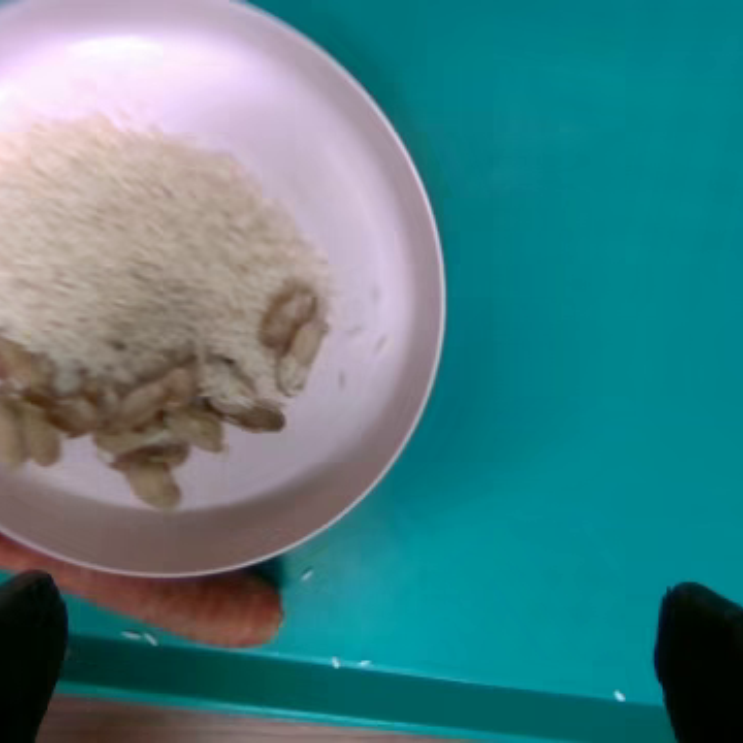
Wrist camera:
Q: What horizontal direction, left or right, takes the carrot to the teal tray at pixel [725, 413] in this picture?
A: right
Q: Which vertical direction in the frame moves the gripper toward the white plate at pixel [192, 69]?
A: up
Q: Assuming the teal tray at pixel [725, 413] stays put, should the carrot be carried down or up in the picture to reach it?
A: up
